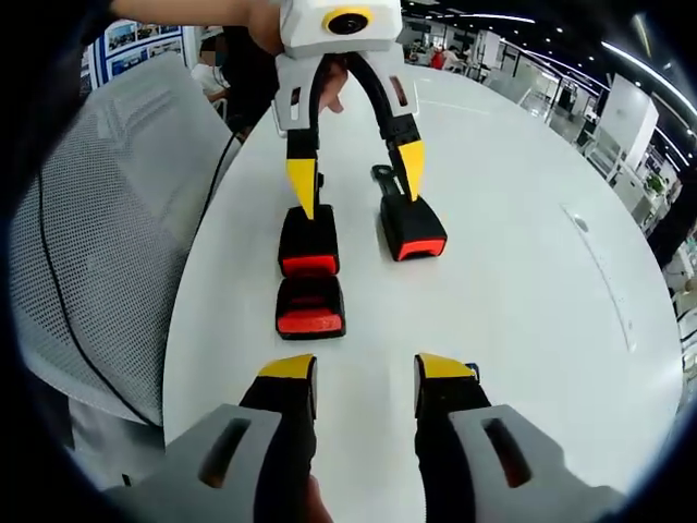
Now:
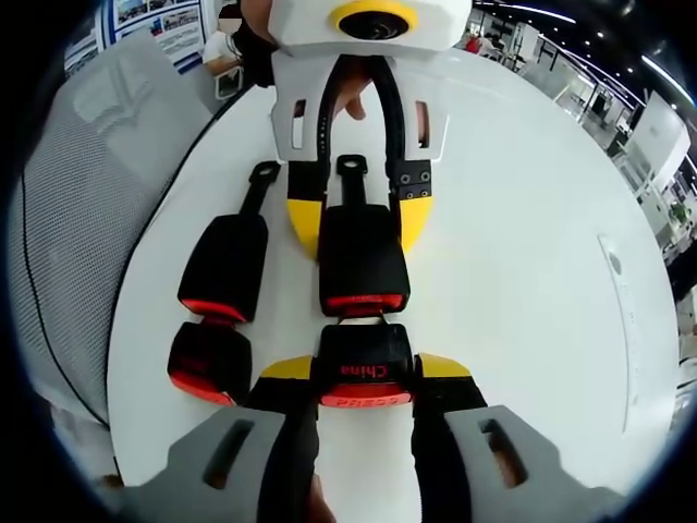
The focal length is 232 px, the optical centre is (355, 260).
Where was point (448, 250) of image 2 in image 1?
[450, 222]
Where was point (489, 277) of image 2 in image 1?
[480, 236]
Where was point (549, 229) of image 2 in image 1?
[518, 205]
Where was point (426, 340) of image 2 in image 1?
[451, 274]
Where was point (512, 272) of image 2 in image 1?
[495, 233]
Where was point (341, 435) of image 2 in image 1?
[415, 342]
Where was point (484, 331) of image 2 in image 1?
[486, 267]
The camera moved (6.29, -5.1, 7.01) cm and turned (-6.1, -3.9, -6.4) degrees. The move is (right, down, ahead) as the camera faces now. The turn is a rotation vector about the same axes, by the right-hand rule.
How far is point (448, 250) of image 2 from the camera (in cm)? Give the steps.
Match in image 1: (450, 222)
Lens distortion: small
Without the rotation = (450, 222) rotated by (6.1, 3.9, 6.4) degrees = (477, 207)
Parallax in y = 207 − 250 = -43 px
Pixels from centre = 207 − 260 = -53 px
Depth = (focal length × move down − pixels from centre × move ahead) ÷ parallax = (232 × (-5.1) − (-53) × 7.01) ÷ (-43) = (-1183.2 − (-371.53)) ÷ (-43) = -811.67 ÷ (-43) = 18.9 cm
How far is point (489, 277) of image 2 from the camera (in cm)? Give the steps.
Match in image 1: (480, 236)
Lens distortion: too large to triangulate
Depth by eye ≈ 16.9 cm
